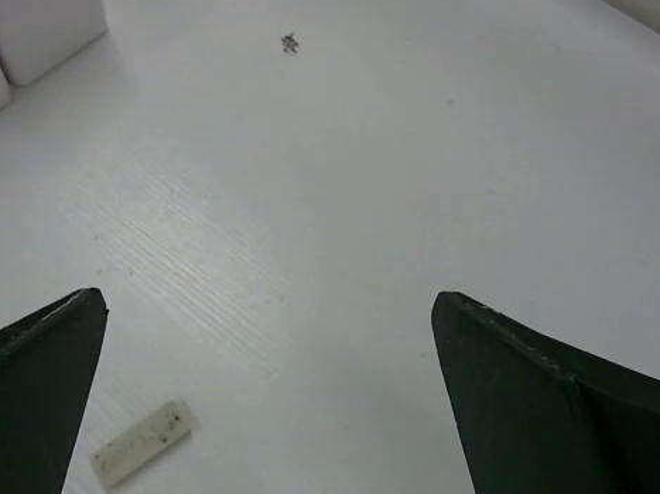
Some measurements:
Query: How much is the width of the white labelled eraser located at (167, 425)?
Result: 2.0cm
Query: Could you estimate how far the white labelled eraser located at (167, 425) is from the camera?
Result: 31.3cm
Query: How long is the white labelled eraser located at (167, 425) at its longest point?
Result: 6.0cm
